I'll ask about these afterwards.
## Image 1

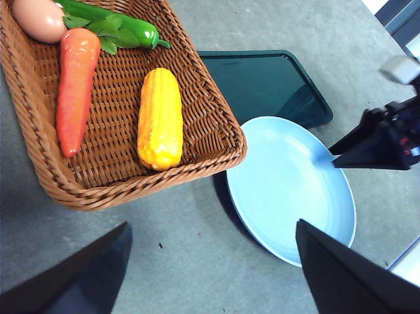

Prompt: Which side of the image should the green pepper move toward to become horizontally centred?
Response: right

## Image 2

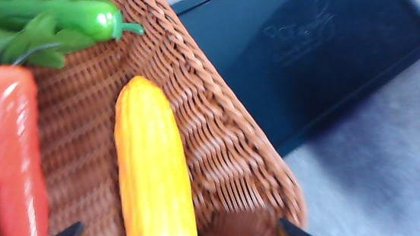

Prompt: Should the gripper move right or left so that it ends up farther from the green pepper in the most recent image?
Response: right

